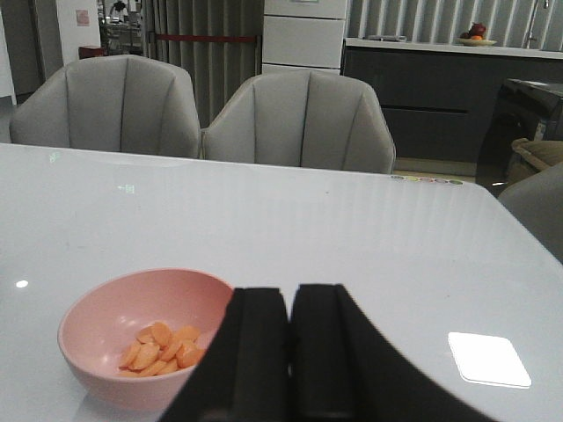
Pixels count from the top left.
Need the closer of the surface at (420, 185) and the surface at (65, 401) to the camera. Answer in a sentence.
Pretty sure it's the surface at (65, 401).

Give me the difference in range between the surface at (297, 81) and the surface at (560, 338), the first being farther. Tell me briefly.
29.1 inches behind.

What's the 3D distance the surface at (560, 338) to the surface at (285, 352)? Answer in a sentence.
I get 17.7 inches.

